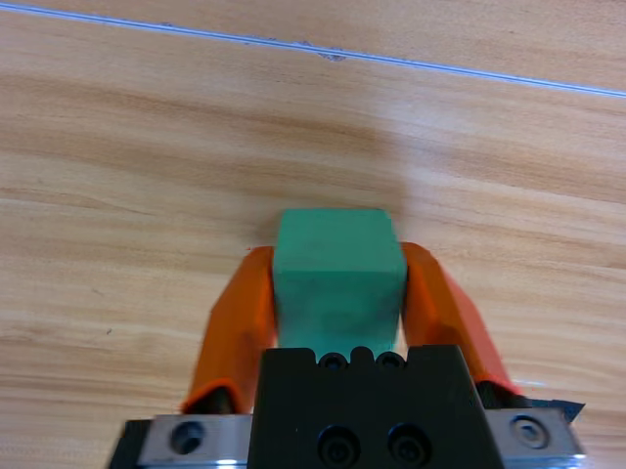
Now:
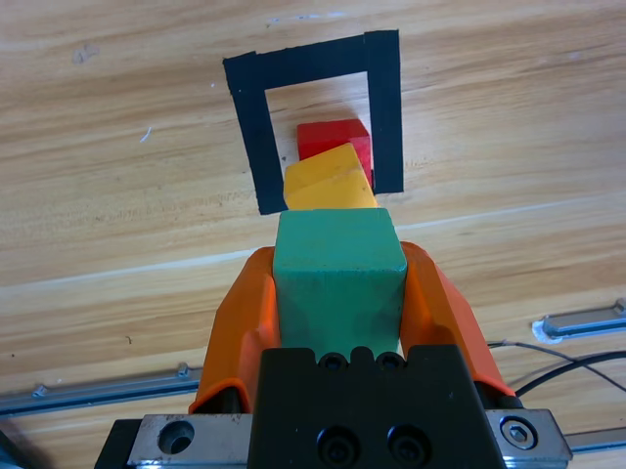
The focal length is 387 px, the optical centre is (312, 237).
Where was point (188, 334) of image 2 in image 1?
out of view
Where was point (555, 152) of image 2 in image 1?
out of view
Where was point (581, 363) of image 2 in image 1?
out of view
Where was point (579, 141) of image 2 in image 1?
out of view
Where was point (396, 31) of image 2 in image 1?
[581, 404]
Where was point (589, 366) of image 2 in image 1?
out of view
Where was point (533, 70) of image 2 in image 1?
out of view
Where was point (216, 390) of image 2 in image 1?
on the gripper
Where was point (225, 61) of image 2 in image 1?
hidden
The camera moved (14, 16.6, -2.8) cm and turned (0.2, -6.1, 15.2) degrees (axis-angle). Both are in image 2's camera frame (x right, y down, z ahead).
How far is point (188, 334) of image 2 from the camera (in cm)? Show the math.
In image 1: out of view, so can't triangulate
Depth ≈ 32.9 cm
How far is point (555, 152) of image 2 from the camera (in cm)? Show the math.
In image 1: out of view, so can't triangulate
Depth ≈ 26.0 cm
